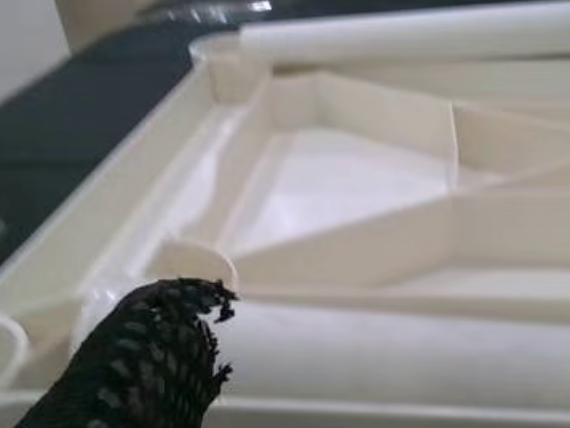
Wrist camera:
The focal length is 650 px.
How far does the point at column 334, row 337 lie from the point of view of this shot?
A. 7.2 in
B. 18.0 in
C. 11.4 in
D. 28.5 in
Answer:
A. 7.2 in
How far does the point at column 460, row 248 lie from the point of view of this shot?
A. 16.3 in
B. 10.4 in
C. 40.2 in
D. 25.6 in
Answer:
B. 10.4 in
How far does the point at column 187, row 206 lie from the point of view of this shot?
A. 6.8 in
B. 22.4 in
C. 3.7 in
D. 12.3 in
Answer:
D. 12.3 in
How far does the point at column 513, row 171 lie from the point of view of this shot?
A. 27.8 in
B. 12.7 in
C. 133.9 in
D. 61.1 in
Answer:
B. 12.7 in
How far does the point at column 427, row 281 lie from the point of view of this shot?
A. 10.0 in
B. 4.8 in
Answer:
A. 10.0 in
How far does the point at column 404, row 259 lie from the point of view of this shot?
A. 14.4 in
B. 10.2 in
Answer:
B. 10.2 in
